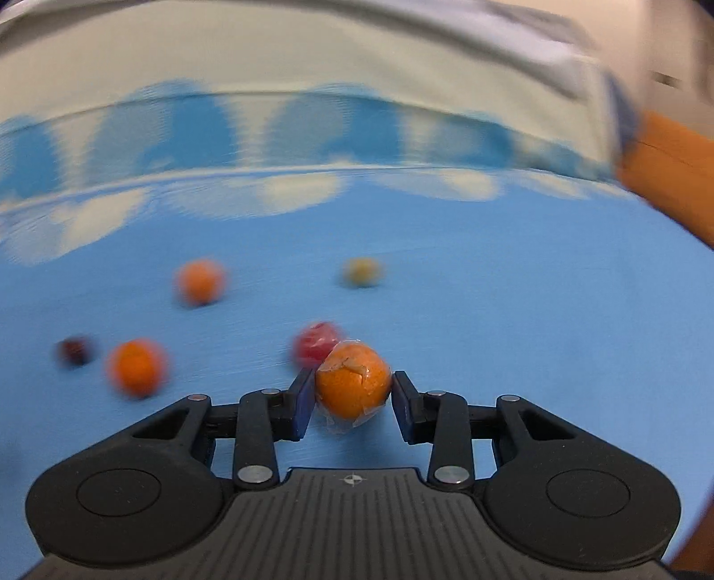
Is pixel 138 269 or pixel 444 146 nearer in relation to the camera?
pixel 138 269

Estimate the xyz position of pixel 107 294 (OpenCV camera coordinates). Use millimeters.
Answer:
(-229, -5, 248)

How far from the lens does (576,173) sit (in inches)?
29.42

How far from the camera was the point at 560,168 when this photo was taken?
0.718m

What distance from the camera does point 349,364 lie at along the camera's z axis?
12.9cm

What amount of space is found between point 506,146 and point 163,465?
79.6 centimetres

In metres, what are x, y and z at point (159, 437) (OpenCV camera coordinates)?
(-0.052, 0.037, 0.073)

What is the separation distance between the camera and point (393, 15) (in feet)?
1.444

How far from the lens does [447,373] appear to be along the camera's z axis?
0.684ft

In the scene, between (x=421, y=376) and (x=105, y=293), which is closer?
(x=421, y=376)

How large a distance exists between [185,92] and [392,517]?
562 millimetres

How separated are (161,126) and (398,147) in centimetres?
41.2

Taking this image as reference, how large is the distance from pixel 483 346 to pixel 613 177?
1106mm

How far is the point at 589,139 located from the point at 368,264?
950 mm

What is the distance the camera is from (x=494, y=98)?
0.582 metres

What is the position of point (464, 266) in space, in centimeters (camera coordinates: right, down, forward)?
(11.0, -3.4, 32.3)

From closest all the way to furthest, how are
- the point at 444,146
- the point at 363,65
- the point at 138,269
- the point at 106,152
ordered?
the point at 138,269 < the point at 106,152 < the point at 363,65 < the point at 444,146

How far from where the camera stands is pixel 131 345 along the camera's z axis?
17.4cm

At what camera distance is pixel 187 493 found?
4.8cm

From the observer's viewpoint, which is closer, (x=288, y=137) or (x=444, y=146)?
(x=288, y=137)

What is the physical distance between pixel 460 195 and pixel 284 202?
0.270 meters

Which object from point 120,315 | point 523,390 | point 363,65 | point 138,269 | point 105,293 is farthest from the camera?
point 363,65

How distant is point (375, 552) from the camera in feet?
0.127
